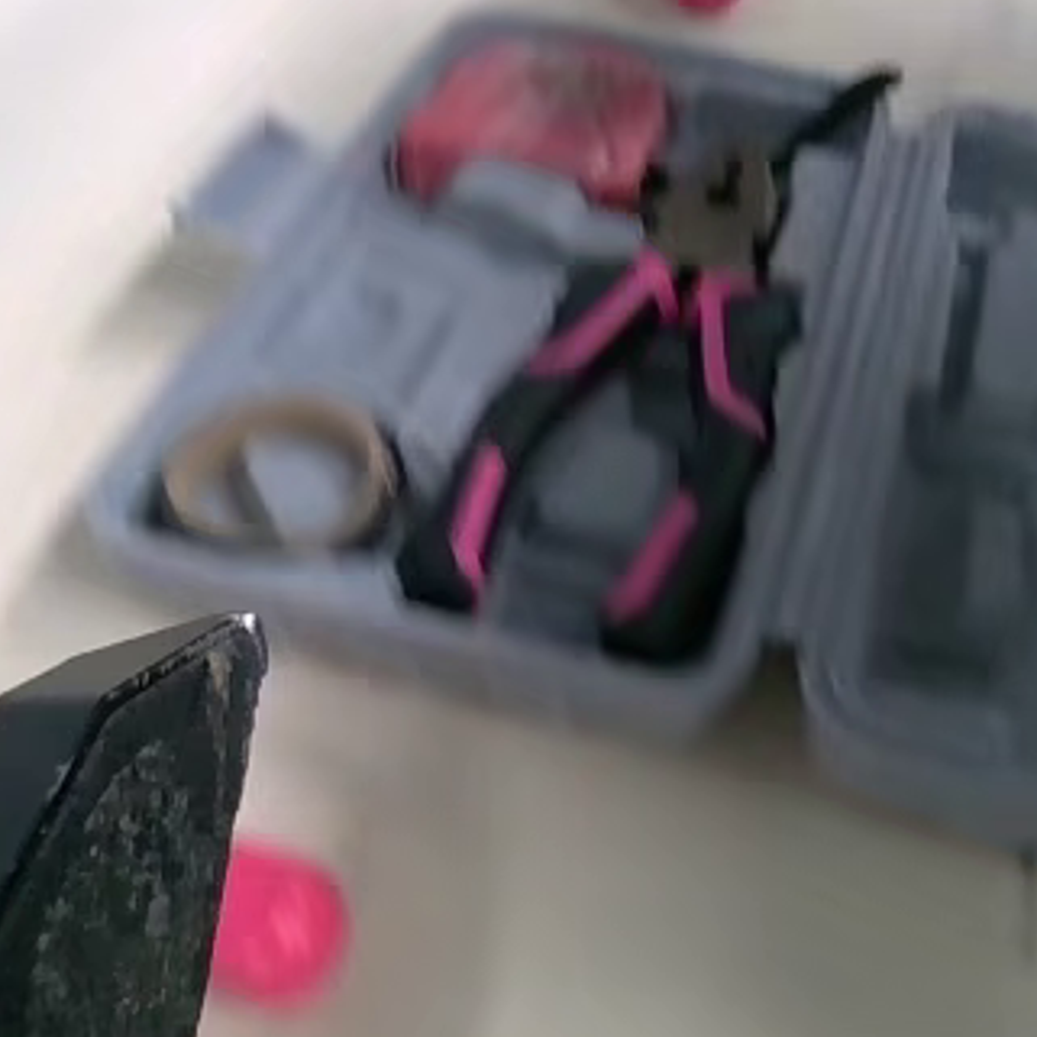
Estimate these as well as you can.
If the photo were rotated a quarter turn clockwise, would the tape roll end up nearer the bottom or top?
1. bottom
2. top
2. top
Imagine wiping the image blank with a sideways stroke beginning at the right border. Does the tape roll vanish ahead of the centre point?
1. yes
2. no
2. no
